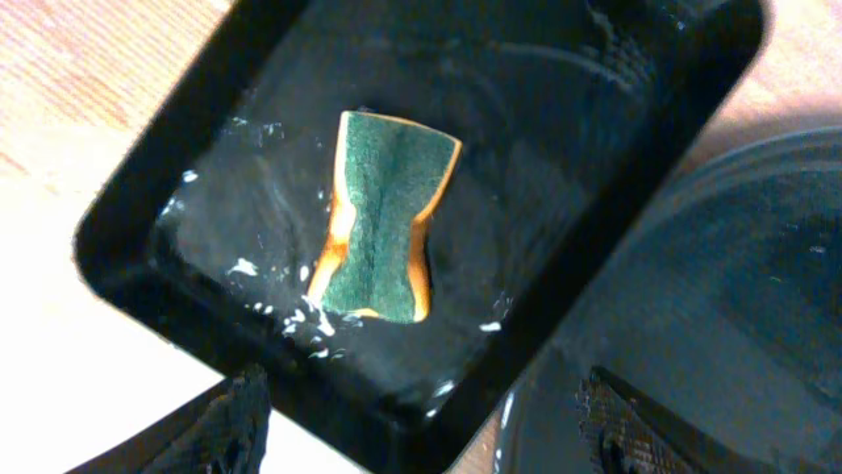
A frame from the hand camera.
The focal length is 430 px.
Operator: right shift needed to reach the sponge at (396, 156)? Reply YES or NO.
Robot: NO
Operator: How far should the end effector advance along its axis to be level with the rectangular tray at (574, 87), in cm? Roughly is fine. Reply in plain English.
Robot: Looking down the gripper's axis, the fingertips are behind the rectangular tray at (574, 87) by 16 centimetres.
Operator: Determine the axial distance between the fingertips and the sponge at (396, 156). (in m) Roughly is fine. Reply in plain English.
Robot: The forward distance from the fingertips along the tool axis to the sponge at (396, 156) is 0.12 metres.
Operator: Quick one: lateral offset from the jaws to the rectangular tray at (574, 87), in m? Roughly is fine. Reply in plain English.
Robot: The TCP must translate sideways to align with the rectangular tray at (574, 87), by 0.08 metres to the right.
